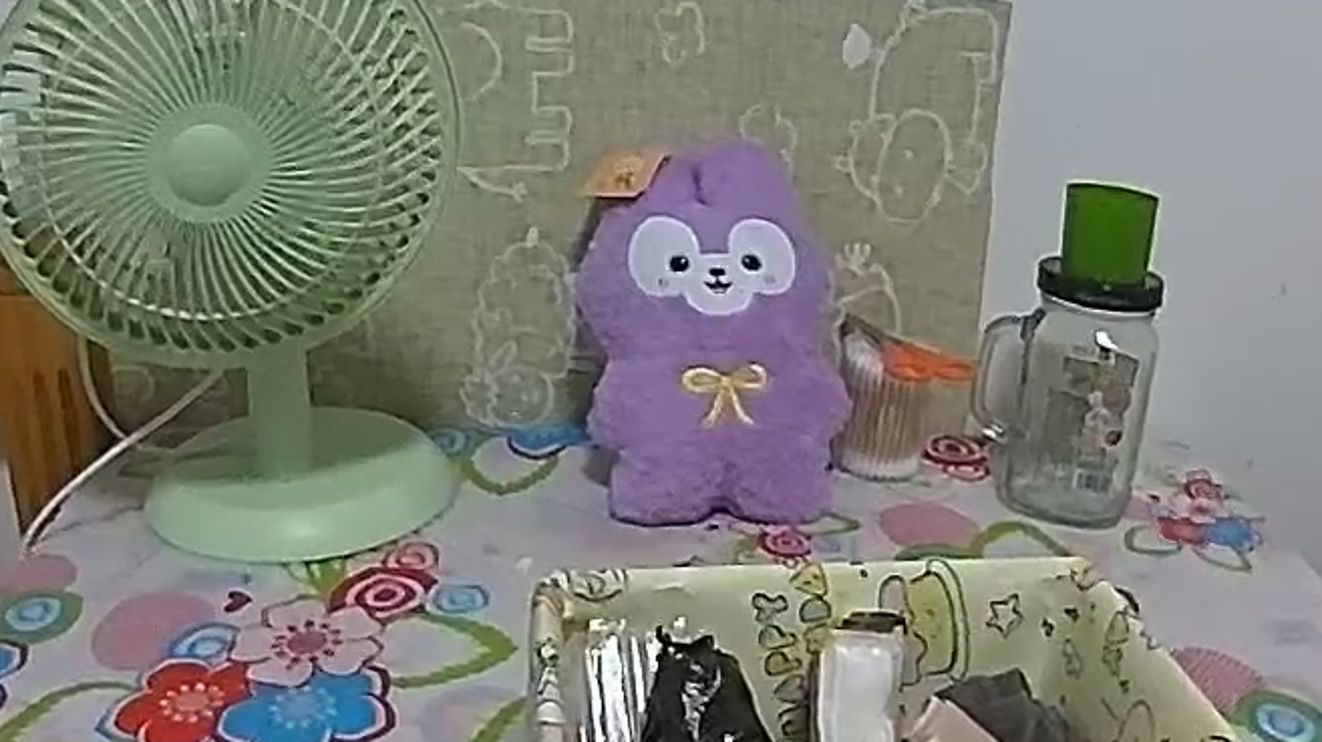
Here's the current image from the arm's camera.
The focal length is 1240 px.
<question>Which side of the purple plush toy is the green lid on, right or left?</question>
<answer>right</answer>
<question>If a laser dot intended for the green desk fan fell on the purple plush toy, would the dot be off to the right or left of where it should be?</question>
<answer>right</answer>
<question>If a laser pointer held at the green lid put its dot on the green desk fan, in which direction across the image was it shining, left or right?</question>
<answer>left</answer>
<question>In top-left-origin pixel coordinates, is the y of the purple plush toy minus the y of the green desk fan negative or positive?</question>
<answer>positive</answer>
